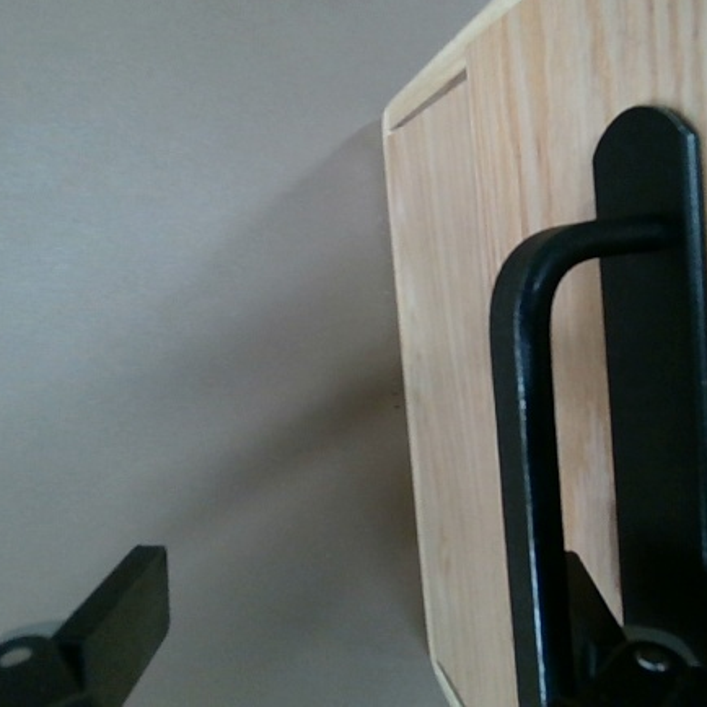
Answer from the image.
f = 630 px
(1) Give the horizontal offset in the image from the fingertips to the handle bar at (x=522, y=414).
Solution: Approximately 3 cm right.
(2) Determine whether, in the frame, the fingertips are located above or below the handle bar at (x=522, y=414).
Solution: The fingertips appear below the handle bar at (x=522, y=414) in the frame.
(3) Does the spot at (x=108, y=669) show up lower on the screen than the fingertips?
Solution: Yes.
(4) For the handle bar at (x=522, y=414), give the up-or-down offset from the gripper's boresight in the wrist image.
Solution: 4 cm up in the wrist view.
